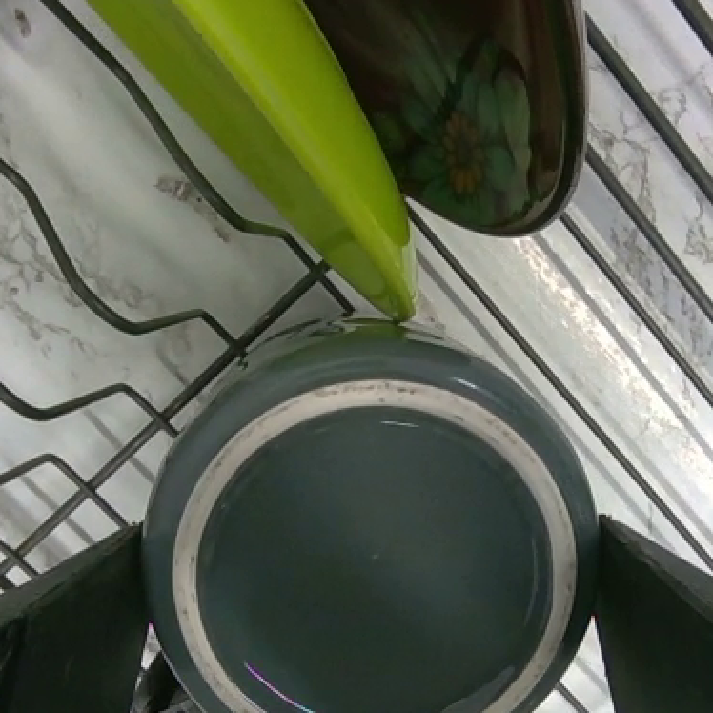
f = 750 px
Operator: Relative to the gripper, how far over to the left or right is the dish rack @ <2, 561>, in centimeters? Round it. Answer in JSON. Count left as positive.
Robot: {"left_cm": 12}
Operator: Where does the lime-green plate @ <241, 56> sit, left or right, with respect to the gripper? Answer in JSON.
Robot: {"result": "left"}
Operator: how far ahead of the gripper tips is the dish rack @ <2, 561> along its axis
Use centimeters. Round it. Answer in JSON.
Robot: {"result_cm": 5}
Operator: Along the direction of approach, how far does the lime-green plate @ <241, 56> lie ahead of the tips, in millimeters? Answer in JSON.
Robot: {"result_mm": 7}
